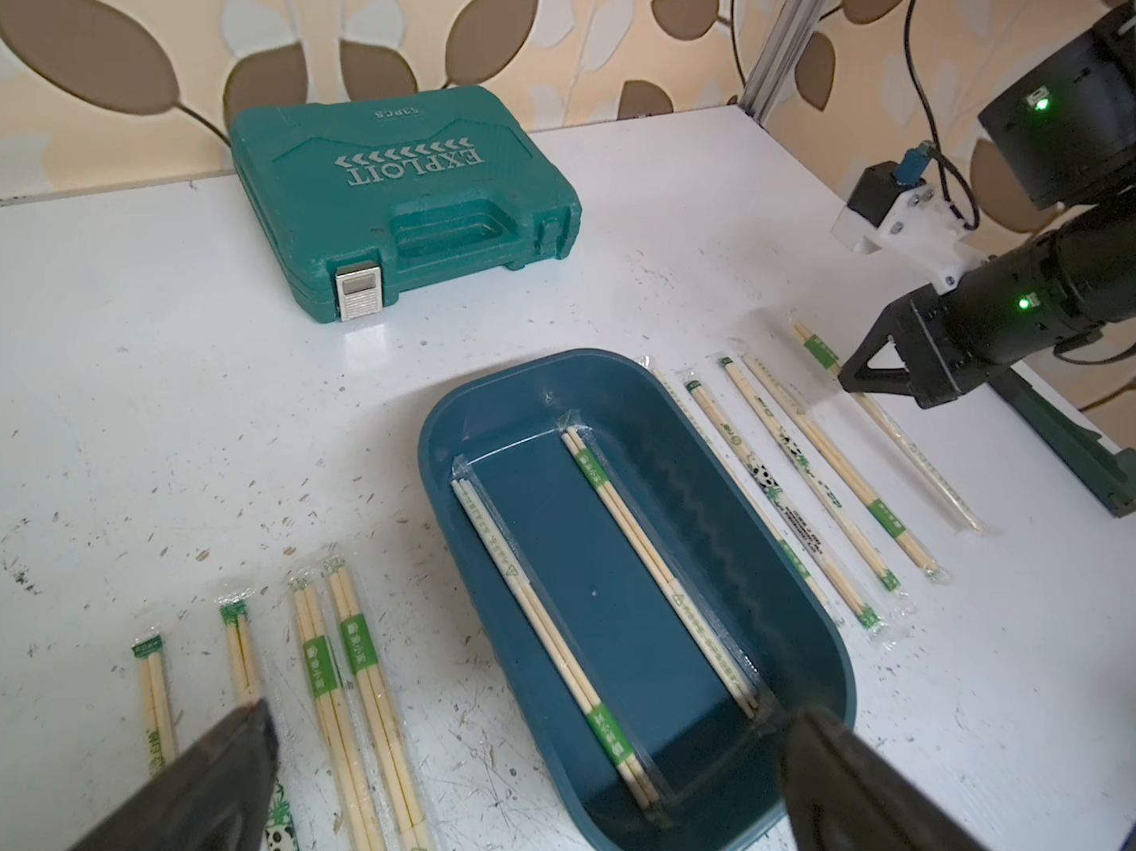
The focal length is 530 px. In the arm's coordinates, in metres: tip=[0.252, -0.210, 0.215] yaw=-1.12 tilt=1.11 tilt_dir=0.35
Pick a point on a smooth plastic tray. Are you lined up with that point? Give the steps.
Smooth plastic tray: pixel (652, 675)
Spot straight below the gripper: (451, 808)
Gap right in the picture ≈ 0.109 m
Gap up in the picture ≈ 0.060 m
Picture right, in the arm's axes = (cos(yaw), sin(yaw)) = (cos(-1.12), sin(-1.12)) = (0.436, -0.900)
Picture up, in the arm's axes = (-sin(yaw), cos(yaw)) = (0.900, 0.436)
Move = gap right × picture right + gap up × picture up = 0.109 × (0.436, -0.900) + 0.060 × (0.900, 0.436) = (0.102, -0.072) m
New position = tip + move = (0.252, -0.210) + (0.102, -0.072) = (0.354, -0.282) m
Length of the move = √(0.102² + (-0.072)²) = 0.125 m
Lined up (within 0.02 m)? 0.125 ≥ 0.02, so no
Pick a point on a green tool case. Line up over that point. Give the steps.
Green tool case: pixel (404, 194)
Spot straight below the gripper: (451, 808)
Gap right in the picture ≈ -0.074 m
Gap up in the picture ≈ 0.364 m
Picture right, in the arm's axes = (cos(yaw), sin(yaw)) = (cos(-1.12), sin(-1.12)) = (0.436, -0.900)
Picture up, in the arm's axes = (-sin(yaw), cos(yaw)) = (0.900, 0.436)
Move = gap right × picture right + gap up × picture up = -0.074 × (0.436, -0.900) + 0.364 × (0.900, 0.436) = (0.295, 0.225) m
New position = tip + move = (0.252, -0.210) + (0.295, 0.225) = (0.547, 0.015) m
Length of the move = √(0.295² + 0.225²) = 0.371 m
Lined up already (within 0.02 m)? 0.371 ≥ 0.02, so no
